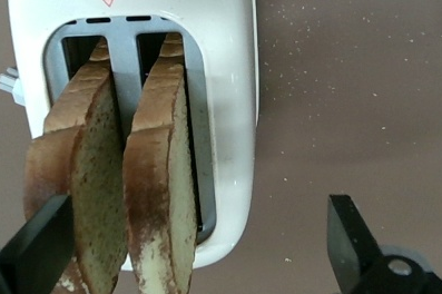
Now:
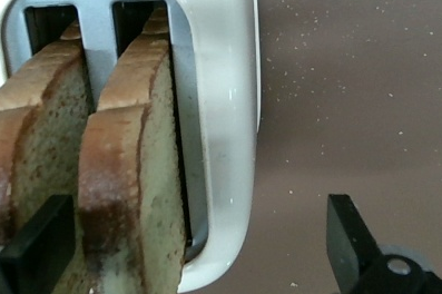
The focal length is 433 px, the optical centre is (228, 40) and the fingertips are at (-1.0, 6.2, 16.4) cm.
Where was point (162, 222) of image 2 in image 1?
[181, 215]
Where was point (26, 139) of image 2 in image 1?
[76, 154]
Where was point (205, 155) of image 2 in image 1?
[214, 158]
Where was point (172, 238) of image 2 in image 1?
[187, 226]
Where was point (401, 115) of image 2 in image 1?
[384, 112]
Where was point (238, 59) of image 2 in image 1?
[241, 80]
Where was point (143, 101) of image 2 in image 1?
[167, 123]
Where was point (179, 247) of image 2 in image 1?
[193, 233]
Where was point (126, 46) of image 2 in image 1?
[148, 70]
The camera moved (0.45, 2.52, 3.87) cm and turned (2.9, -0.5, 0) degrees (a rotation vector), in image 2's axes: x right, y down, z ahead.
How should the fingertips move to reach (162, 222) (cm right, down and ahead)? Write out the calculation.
Same point in image 1: (181, 215)
Lens distortion: small
Without the rotation = (181, 215) rotated by (-2.9, 0.5, 0) degrees = (184, 241)
Parallax in x = 184 - 162 = 22 px
Pixels from centre = 184 - 228 = -44 px
Depth = (focal length * move right - pixels from centre * move ahead) / parallax = (433 * 0.45 - (-44) * 3.87) / 22 = (194.85 - (-170.28)) / 22 = 365.13 / 22 = 16.6 cm
Right of the camera = (x - centre x) * depth / focal length = (162 - 228) * 16.6 / 433 = -2.5 cm
Down from the camera = (y - centre y) * depth / focal length = (222 - 40) * 16.6 / 433 = 7.0 cm
From the fingertips = (right, down, depth) - fingertips = (-2.5, 7.0, 16.6) - (-1.0, 6.2, 16.4) = (-1.5, 0.8, 0.2) cm
Between the fingers? yes
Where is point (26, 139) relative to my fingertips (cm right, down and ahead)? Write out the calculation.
Same point in image 1: (76, 154)
Lens distortion: small
Without the rotation = (76, 154) rotated by (-2.9, 0.5, 0) degrees = (78, 177)
Parallax in x = 78 - 26 = 52 px
Pixels from centre = 78 - 228 = -150 px
Depth = (focal length * move right - pixels from centre * move ahead) / parallax = (433 * 0.45 - (-150) * 3.87) / 52 = (194.85 - (-580.5)) / 52 = 775.35 / 52 = 14.9 cm
Right of the camera = (x - centre x) * depth / focal length = (26 - 228) * 14.9 / 433 = -7.0 cm
Down from the camera = (y - centre y) * depth / focal length = (139 - 40) * 14.9 / 433 = 3.4 cm
From the fingertips = (right, down, depth) - fingertips = (-7.0, 3.4, 14.9) - (-1.0, 6.2, 16.4) = (-6.0, -2.8, -1.5) cm
Between the fingers? no
